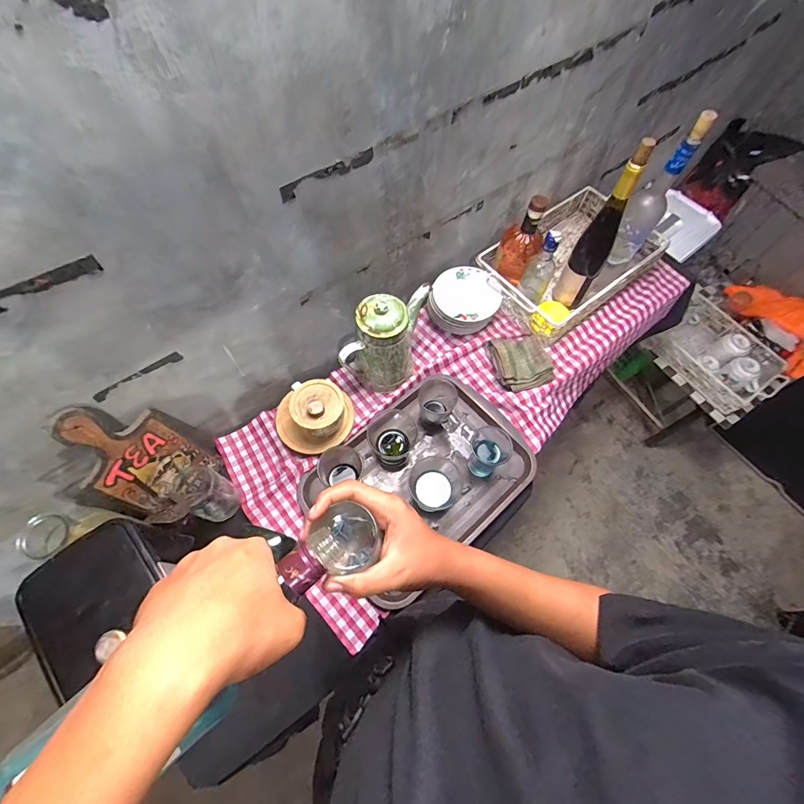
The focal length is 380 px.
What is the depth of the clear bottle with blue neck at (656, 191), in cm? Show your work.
Edges: (710, 109), (609, 265)
Physical span ≈ 35.7 cm
Span in the image = √((710 − 609)² + (265 − 109)²) = 186 px
Distance = focal length × physical span ÷ span in the image = 380 × 35.7 ÷ 186 = 72.9 cm
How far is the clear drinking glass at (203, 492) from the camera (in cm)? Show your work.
Edges: (180, 472), (235, 514)
Physical span ≈ 12.3 cm
Span in the image = √((235 − 180)² + (514 − 472)²) = 69 px
Distance = focal length × physical span ÷ span in the image = 380 × 12.3 ÷ 69 = 67.7 cm
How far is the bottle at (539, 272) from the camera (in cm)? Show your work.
Edges: (560, 232), (527, 298)
Physical span ≈ 15.4 cm
Span in the image = √((560 − 527)² + (298 − 232)²) = 74 px
Distance = focal length × physical span ÷ span in the image = 380 × 15.4 ÷ 74 = 79.1 cm
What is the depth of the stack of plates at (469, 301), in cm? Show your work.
Edges: (427, 300), (502, 300)
Physical span ≈ 17.0 cm
Span in the image = 502 − 427 = 75 px
Distance = focal length × physical span ÷ span in the image = 380 × 17.0 ÷ 75 = 86.1 cm
